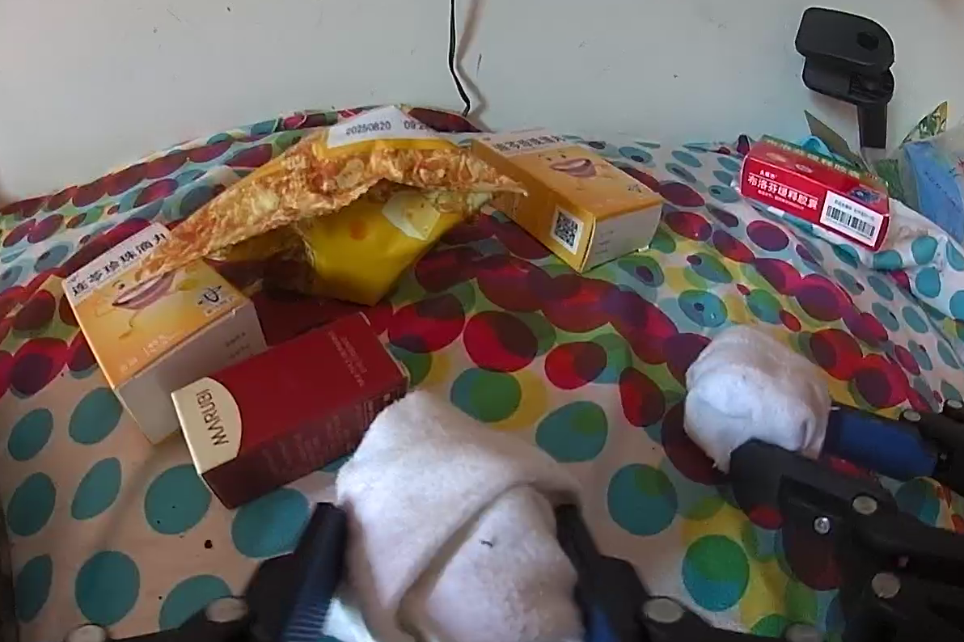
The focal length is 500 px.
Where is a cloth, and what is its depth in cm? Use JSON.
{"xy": [460, 551], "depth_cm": 8.9}
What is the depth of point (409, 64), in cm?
26.7
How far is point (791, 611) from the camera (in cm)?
11.6
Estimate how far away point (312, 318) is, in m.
0.186
